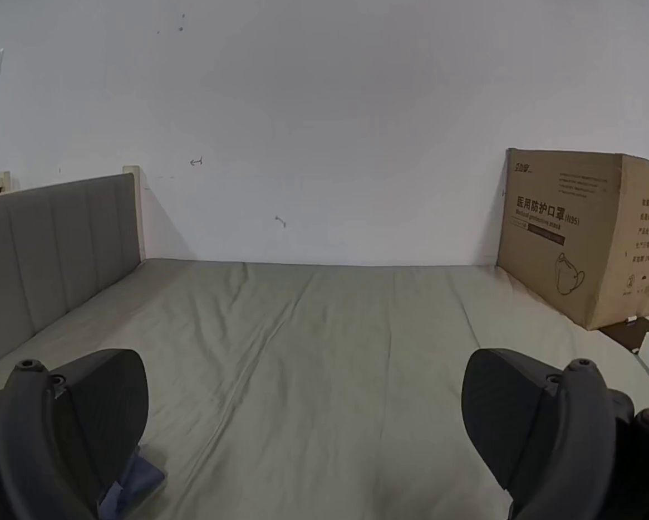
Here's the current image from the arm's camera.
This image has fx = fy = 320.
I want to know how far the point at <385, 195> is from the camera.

From where the picture was taken, the point at <385, 195> is about 1.174 metres away.

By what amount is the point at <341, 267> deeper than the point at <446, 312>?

The depth of the point at <341, 267> exceeds that of the point at <446, 312> by 0.338 metres.

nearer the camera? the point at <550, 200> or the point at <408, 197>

When the point at <550, 200> and the point at <408, 197> are compared by distance to the camera, the closer is the point at <550, 200>.

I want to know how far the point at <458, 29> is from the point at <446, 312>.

As the crow flies, the point at <458, 29> to the point at <446, 312> is 1.064 metres.

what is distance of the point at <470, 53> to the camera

The point at <470, 53> has a depth from the camera of 0.991 metres.

